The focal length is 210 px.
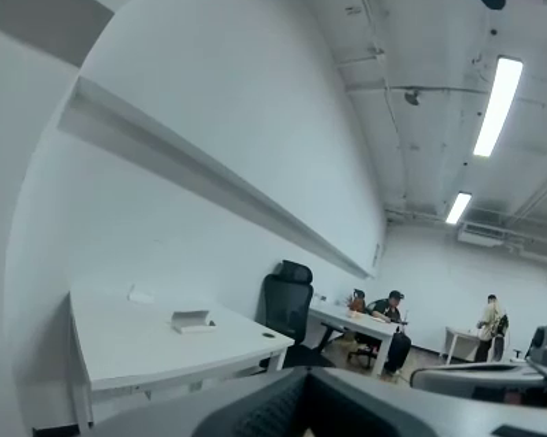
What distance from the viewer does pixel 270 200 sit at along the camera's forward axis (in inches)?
41.47

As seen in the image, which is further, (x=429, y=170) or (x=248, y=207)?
(x=429, y=170)

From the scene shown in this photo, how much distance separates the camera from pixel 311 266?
1.690 metres

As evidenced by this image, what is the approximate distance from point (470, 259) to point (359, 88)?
396.8 centimetres

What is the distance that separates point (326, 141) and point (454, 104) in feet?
3.878

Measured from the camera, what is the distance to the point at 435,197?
8.634 feet

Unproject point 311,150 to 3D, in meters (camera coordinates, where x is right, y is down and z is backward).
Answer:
(0.220, -0.417, -1.245)

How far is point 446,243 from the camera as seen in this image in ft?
10.739

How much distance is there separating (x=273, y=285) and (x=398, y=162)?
6.484ft

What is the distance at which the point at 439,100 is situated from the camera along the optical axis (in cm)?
133.5

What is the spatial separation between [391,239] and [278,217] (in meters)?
3.492

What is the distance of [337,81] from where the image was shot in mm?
1400

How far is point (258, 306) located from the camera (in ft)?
4.029

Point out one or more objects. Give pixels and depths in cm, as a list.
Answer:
- case (193, 319): 64.3 cm

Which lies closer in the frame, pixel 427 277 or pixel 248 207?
pixel 248 207

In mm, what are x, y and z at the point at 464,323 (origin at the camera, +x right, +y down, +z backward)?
(3766, 1925, -2664)

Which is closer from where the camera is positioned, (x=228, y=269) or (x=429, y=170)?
(x=228, y=269)

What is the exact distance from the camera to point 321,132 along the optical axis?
130.6cm
